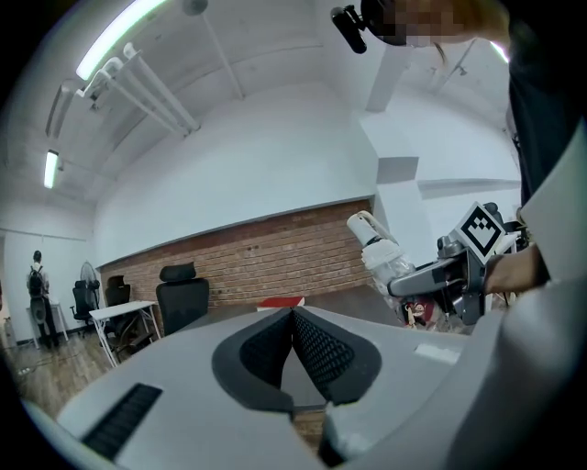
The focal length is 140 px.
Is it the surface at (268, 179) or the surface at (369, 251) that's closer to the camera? The surface at (369, 251).
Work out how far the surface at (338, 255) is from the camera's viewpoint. 1155mm.
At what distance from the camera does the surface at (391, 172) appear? 911mm.
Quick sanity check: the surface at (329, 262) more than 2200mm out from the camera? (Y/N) N.
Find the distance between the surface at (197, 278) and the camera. 1122mm.
